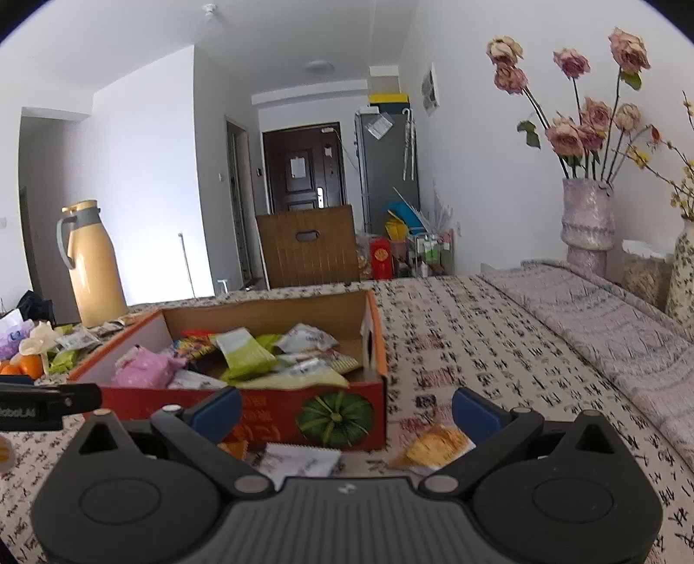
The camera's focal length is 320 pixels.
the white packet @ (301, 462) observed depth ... 8.2 in
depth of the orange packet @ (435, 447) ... 8.6 in
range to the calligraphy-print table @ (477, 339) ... 16.1 in
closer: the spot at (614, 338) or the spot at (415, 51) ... the spot at (614, 338)
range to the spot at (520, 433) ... 2.8 in
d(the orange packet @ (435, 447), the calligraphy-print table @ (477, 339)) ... 9.0 in
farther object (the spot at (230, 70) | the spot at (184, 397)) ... the spot at (230, 70)
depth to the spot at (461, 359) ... 14.5 in
